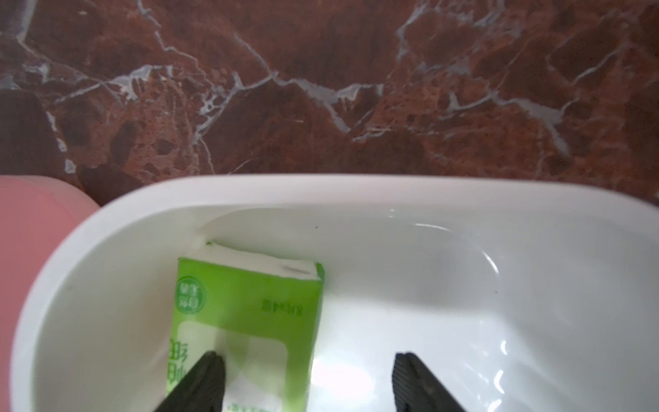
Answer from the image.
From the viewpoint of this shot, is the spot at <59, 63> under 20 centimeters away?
yes
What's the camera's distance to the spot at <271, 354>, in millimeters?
93 millimeters
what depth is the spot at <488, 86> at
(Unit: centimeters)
11.8 centimeters
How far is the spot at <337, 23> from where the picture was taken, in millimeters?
114 millimeters
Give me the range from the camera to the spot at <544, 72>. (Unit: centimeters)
11.7 centimeters
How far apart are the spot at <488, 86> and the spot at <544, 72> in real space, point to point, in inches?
0.8 inches
